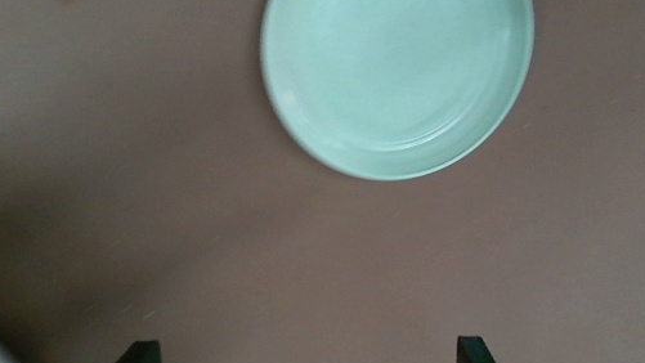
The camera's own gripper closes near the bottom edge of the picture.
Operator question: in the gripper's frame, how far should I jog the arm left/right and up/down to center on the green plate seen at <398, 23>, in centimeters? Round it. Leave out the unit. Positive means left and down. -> [-5, -15]
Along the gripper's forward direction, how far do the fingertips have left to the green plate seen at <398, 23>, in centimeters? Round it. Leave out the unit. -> 22
